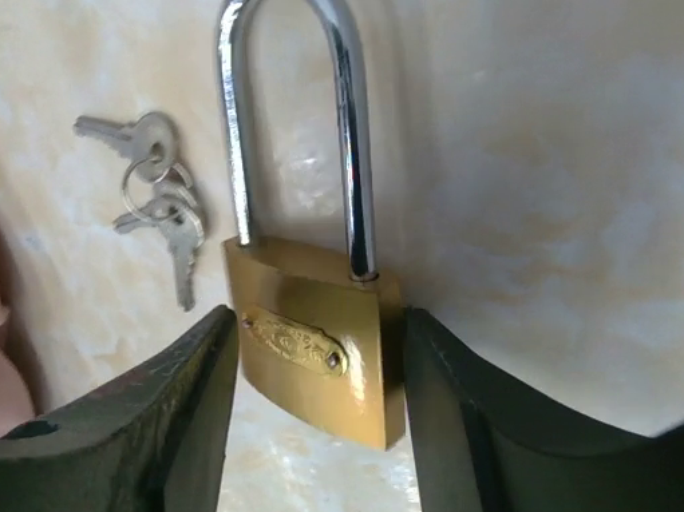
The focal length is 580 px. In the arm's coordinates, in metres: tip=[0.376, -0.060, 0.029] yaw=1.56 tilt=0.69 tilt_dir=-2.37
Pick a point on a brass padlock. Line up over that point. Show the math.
Brass padlock: at (313, 314)
Spot straight below the gripper: (323, 316)
Error right in the picture ~ 0.000 m
Error up in the picture ~ 0.002 m
Picture right, in the arm's axes = (cos(yaw), sin(yaw)) = (cos(1.56), sin(1.56)) = (0.011, 1.000)
Picture up, in the arm's axes = (-sin(yaw), cos(yaw)) = (-1.000, 0.011)
Move = error right * picture right + error up * picture up = 0.000 * (0.011, 1.000) + 0.002 * (-1.000, 0.011) = (-0.002, 0.000) m
Target = tip + move = (0.376, -0.060) + (-0.002, 0.000) = (0.374, -0.060) m
Length of the move = sqrt((-0.002)**2 + 0.000**2) = 0.002 m
Lined up before moving (within 0.02 m)? 0.002 < 0.02, so yes
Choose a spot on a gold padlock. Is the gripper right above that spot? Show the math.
Gold padlock: at (317, 360)
Spot straight below the gripper: (323, 316)
Error right in the picture ~ 0.001 m
Error up in the picture ~ -0.010 m
Picture right, in the arm's axes = (cos(yaw), sin(yaw)) = (cos(1.56), sin(1.56)) = (0.011, 1.000)
Picture up, in the arm's axes = (-sin(yaw), cos(yaw)) = (-1.000, 0.011)
Move = error right * picture right + error up * picture up = 0.001 * (0.011, 1.000) + (-0.010) * (-1.000, 0.011) = (0.010, 0.001) m
Target = tip + move = (0.376, -0.060) + (0.010, 0.001) = (0.386, -0.059) m
Length of the move = sqrt(0.010**2 + 0.001**2) = 0.010 m
Lined up (within 0.02 m)? 0.010 < 0.02, so yes
